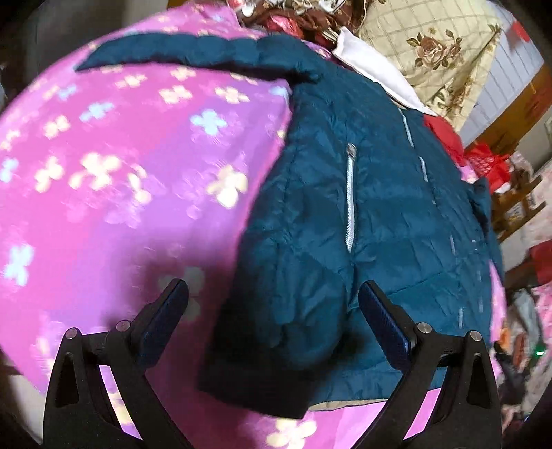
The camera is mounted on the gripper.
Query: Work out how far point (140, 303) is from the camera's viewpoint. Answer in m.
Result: About 0.103 m from the camera.
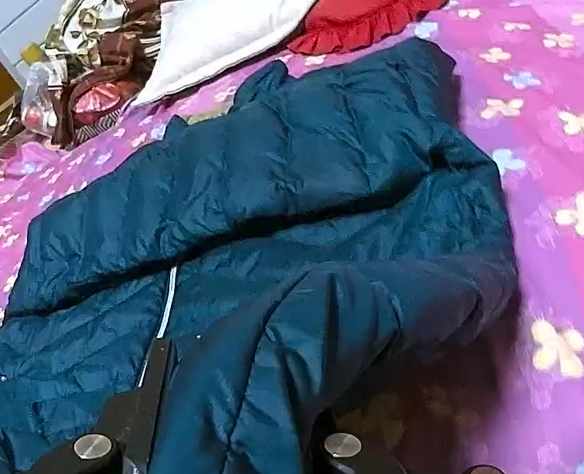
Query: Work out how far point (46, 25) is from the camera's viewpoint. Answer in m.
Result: About 1.238 m from the camera.
